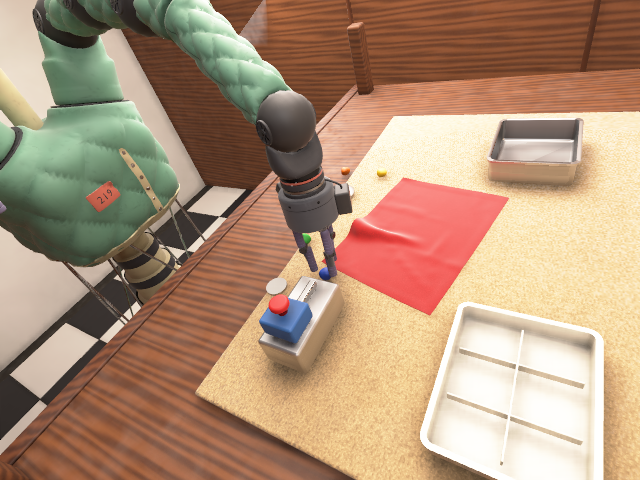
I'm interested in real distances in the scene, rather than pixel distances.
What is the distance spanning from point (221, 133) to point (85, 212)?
145.4 centimetres

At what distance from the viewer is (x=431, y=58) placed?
1.306 meters

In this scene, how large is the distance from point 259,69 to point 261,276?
37.3cm

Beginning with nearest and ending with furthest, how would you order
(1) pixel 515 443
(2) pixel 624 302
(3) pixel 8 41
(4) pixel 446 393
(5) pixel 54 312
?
(1) pixel 515 443 → (4) pixel 446 393 → (2) pixel 624 302 → (3) pixel 8 41 → (5) pixel 54 312

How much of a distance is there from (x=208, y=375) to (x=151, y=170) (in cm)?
55.8

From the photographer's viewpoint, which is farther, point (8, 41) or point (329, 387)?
point (8, 41)

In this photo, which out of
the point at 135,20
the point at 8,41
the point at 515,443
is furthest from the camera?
the point at 8,41

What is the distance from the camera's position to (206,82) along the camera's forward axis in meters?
1.891

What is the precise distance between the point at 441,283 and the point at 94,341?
1710 millimetres

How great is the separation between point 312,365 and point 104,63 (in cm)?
82.3

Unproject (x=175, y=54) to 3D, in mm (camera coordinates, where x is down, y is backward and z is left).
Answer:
(-951, -1859, 741)

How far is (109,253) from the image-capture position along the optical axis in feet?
2.762

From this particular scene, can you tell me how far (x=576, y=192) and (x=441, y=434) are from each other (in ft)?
1.606

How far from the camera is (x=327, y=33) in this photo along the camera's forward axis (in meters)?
1.420

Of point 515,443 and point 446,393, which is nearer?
point 515,443

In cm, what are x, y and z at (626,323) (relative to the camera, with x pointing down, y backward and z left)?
(10.3, -44.9, -37.9)

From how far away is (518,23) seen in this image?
3.678 feet

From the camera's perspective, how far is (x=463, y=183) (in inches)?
28.69

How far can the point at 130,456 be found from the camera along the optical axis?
1.624ft

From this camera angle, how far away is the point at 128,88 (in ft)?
6.558

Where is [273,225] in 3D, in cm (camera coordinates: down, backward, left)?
(-3.2, -80.7, 10.4)

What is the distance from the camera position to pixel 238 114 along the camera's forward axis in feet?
6.367

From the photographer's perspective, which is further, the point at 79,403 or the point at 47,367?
the point at 47,367
